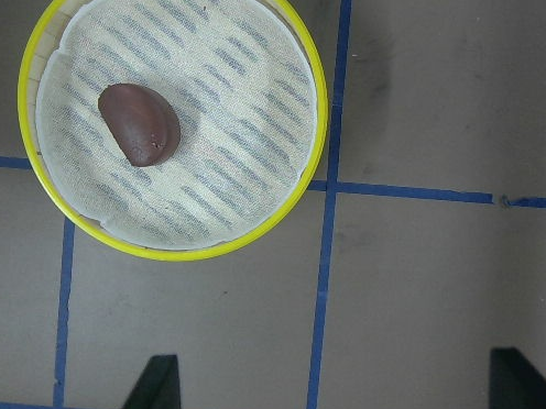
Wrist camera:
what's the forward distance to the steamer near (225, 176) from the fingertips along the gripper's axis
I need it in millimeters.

249 millimeters

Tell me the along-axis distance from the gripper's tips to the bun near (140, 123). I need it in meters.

0.207 meters

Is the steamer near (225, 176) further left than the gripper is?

Yes

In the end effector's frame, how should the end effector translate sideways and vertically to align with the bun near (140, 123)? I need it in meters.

Left 0.120 meters; up 0.077 meters

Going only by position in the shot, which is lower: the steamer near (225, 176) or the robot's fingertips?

The robot's fingertips

